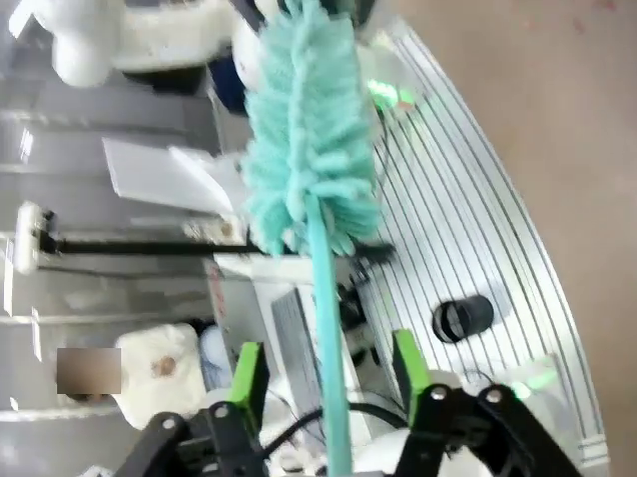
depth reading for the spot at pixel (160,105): 339.9 centimeters
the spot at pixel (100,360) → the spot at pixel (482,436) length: 173.3 centimeters
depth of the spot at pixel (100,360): 137.7 centimeters
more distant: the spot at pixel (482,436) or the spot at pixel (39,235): the spot at pixel (39,235)
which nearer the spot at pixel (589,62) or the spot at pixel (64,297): the spot at pixel (589,62)
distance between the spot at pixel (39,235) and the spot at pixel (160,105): 365.1 centimeters
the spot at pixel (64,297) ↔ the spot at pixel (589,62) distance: 286.1 centimeters
